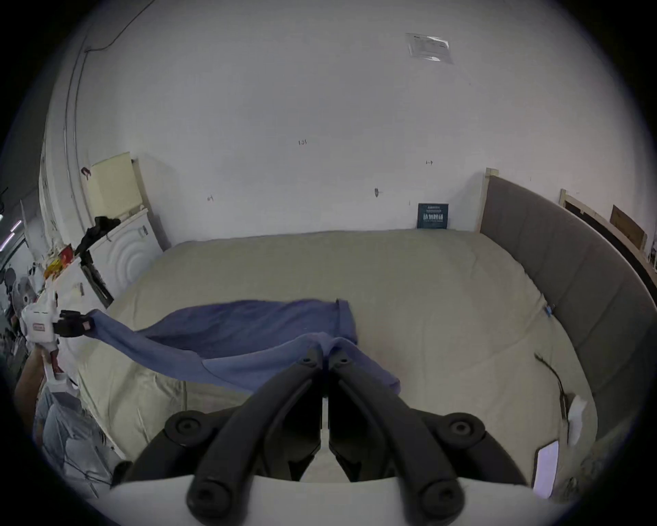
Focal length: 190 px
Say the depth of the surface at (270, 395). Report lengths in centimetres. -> Around 6 cm.
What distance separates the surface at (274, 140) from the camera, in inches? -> Around 32 in.
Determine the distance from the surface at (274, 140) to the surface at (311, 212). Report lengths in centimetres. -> Around 43 cm.
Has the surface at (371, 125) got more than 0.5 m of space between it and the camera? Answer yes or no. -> Yes.
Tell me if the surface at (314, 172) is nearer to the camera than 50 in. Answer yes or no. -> Yes.
